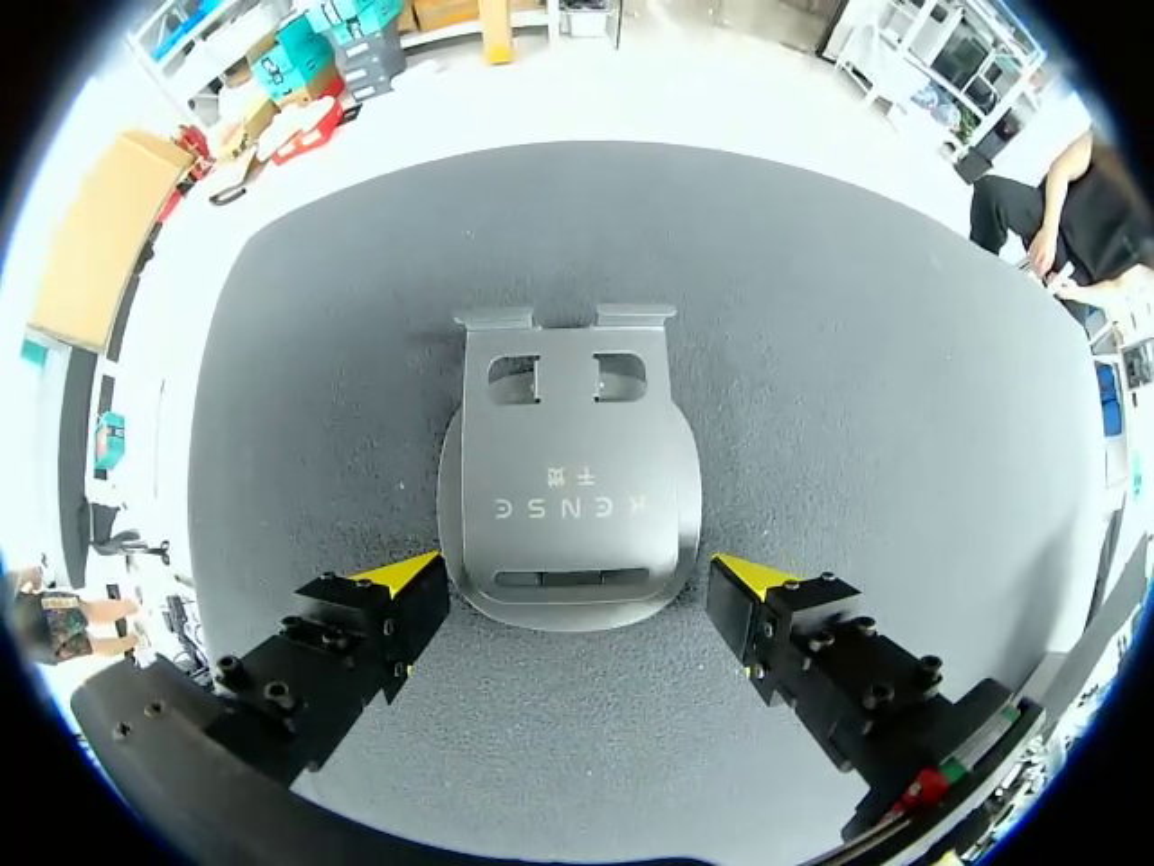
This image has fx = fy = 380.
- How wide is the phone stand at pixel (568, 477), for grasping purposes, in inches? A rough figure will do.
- 3 inches.
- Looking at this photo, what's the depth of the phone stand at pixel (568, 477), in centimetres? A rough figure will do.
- 10 centimetres.
